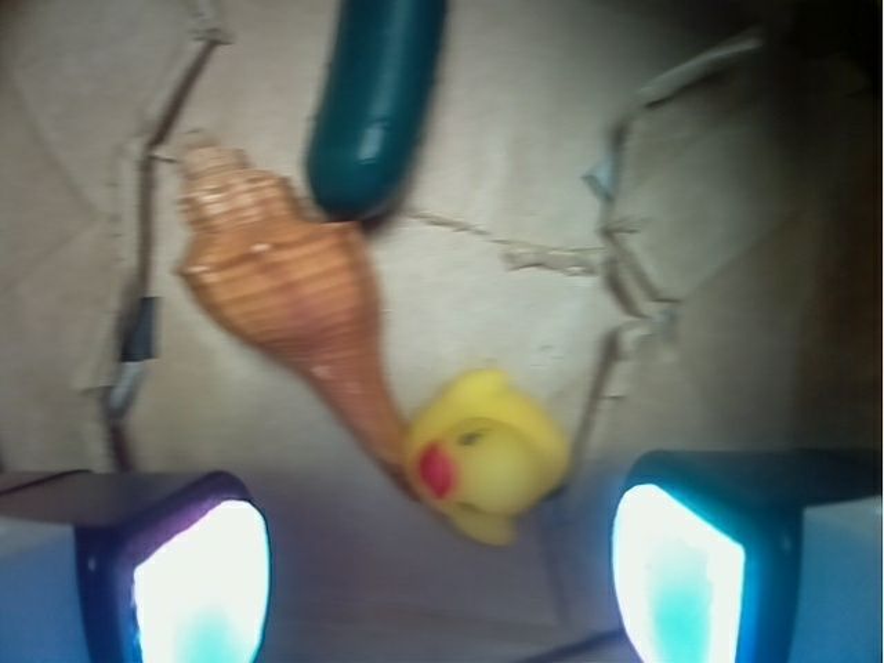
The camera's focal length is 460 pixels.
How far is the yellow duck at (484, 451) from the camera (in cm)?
9.3
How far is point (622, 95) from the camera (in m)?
0.107
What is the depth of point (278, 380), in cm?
10.0
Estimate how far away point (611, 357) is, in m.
0.106
